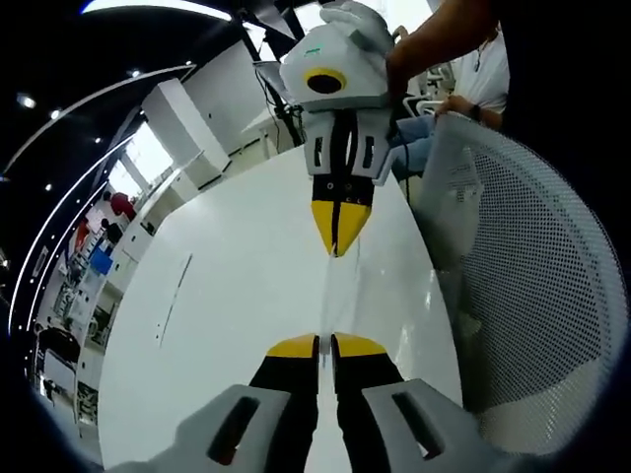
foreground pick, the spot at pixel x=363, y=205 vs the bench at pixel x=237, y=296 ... spot at pixel x=363, y=205
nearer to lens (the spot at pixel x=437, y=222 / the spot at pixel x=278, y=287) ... spot at pixel x=437, y=222
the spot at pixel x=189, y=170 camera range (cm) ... 330
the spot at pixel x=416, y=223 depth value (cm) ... 31
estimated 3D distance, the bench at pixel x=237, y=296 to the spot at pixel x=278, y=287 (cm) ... 9
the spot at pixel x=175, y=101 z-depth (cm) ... 259
